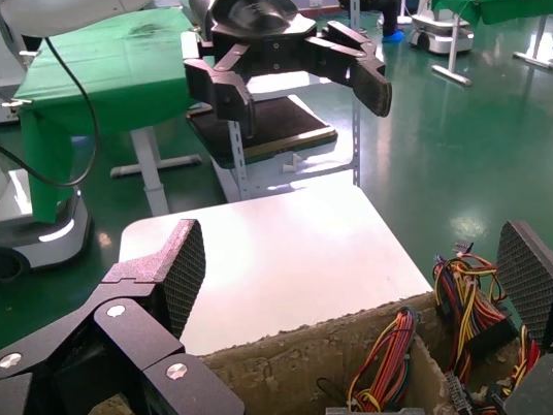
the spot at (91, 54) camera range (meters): 1.64
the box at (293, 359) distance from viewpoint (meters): 0.43
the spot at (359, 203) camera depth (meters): 1.07
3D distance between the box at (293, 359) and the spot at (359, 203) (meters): 0.68
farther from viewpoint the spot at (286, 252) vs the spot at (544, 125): spot at (544, 125)
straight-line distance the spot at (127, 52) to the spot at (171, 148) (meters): 1.28
